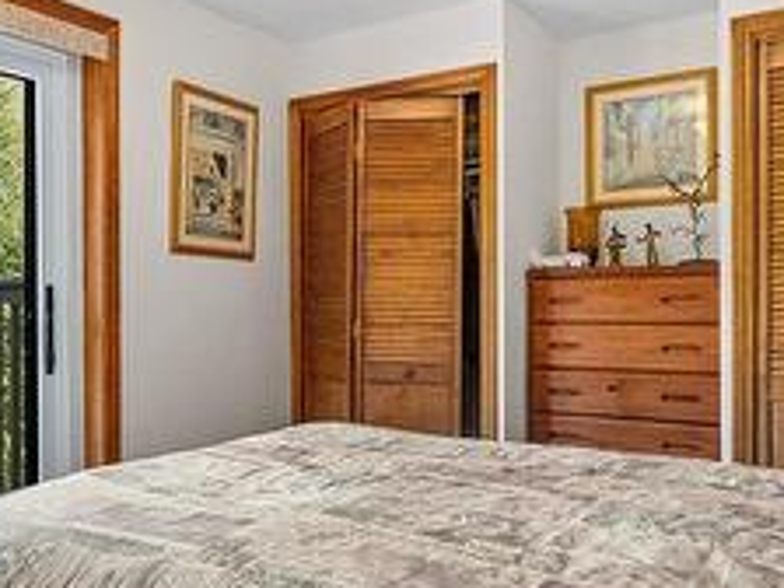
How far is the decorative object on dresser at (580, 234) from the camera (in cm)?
381.4
